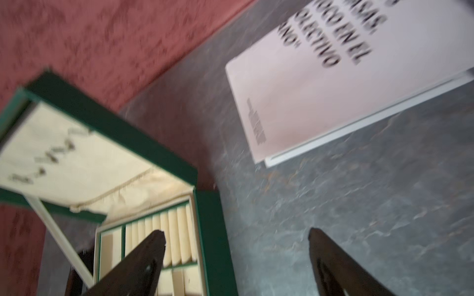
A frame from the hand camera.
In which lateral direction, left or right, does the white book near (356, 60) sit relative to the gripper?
right
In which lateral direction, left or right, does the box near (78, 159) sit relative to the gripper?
left
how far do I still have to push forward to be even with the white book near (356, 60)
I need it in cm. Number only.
12.9
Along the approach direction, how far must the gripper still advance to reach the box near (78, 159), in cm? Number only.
10.5
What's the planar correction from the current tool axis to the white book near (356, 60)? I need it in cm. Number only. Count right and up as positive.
[12.6, 8.4]
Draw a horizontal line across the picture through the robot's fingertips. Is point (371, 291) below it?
yes
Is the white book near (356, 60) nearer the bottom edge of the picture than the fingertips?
no
